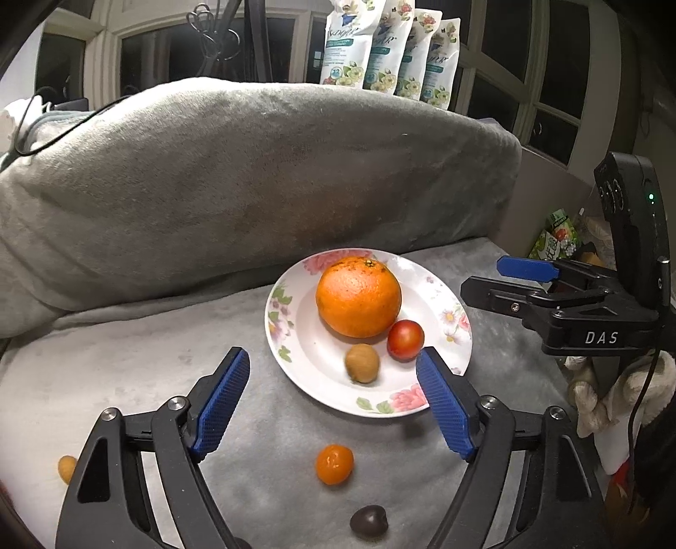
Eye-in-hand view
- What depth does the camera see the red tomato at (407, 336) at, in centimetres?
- The camera is 20.1 cm from the red tomato at (407, 336).
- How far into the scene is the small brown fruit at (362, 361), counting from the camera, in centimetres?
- 18.4 cm from the camera.
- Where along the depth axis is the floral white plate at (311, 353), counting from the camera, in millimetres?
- 202 mm.
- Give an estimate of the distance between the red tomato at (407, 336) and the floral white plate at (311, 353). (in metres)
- I'd say 0.078 m.
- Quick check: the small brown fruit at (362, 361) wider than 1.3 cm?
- yes
